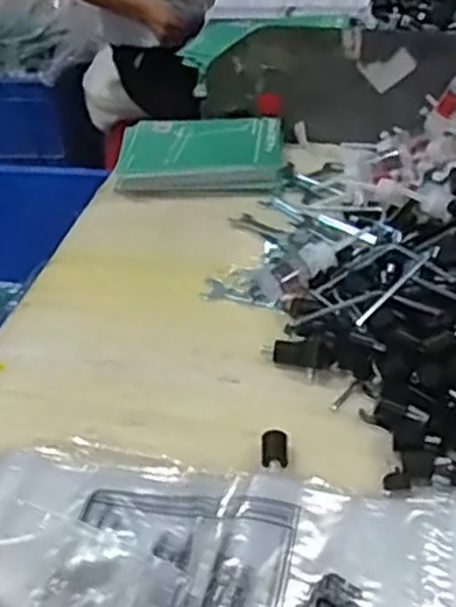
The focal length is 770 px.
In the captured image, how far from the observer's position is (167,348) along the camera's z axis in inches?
26.42

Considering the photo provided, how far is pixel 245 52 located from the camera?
89.9 cm

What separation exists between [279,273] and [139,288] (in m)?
0.140

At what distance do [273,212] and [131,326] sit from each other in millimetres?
218

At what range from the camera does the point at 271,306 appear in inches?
27.73

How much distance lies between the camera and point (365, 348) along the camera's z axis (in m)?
0.620

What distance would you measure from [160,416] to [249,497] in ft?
0.397

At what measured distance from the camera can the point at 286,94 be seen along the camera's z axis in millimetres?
913

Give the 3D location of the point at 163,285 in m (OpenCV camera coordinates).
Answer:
(-0.063, -0.017, 0.750)

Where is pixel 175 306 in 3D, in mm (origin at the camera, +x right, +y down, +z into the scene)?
(-49, 2, 721)

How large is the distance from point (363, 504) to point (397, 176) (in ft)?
1.262

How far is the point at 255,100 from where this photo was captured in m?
0.925

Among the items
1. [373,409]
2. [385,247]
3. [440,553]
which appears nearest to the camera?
[440,553]

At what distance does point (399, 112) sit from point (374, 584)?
1.872 ft

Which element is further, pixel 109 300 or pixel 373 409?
pixel 109 300

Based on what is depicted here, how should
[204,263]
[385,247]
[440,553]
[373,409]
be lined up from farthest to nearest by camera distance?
[204,263] > [385,247] > [373,409] > [440,553]

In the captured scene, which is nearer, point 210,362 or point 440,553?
point 440,553

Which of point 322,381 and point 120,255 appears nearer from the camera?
point 322,381

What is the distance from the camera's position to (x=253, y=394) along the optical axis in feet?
2.020

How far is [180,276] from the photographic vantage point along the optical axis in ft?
2.488

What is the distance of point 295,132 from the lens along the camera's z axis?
0.929 m

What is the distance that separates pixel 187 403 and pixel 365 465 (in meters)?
0.151

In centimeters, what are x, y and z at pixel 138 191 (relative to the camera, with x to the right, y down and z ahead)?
(-10.0, -12.5, 85.9)
